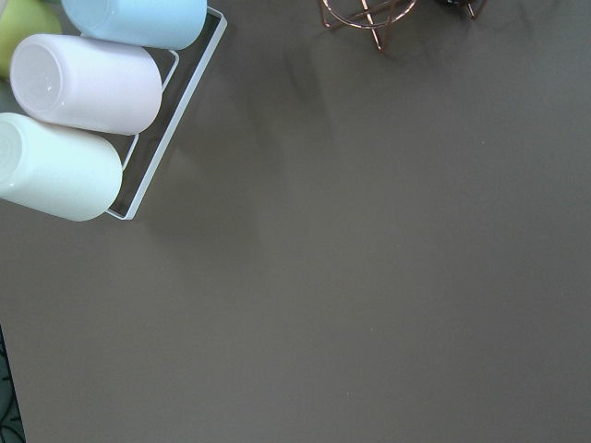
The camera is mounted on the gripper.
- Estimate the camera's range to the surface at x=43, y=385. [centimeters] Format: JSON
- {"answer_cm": 44.5}
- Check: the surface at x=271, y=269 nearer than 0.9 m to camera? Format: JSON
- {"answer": true}
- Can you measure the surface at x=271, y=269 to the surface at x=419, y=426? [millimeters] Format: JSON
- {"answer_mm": 200}
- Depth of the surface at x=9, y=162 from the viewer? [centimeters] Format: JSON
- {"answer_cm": 28.7}
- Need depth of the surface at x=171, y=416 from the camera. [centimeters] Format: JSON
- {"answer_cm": 42.7}
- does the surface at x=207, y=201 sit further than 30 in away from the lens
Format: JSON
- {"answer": false}
